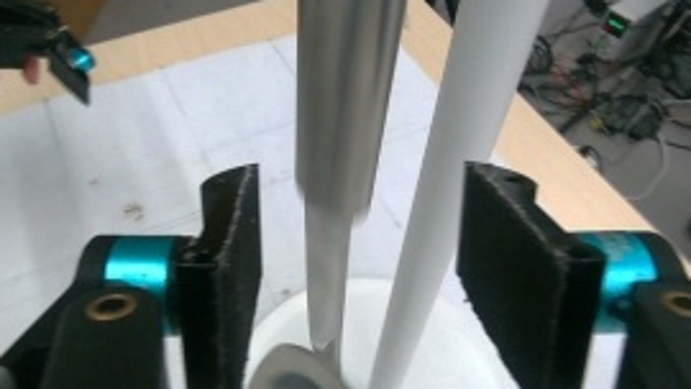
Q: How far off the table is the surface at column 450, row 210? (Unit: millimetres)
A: 258 mm
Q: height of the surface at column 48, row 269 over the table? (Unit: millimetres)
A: 0 mm
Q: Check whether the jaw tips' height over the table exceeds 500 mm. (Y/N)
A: N
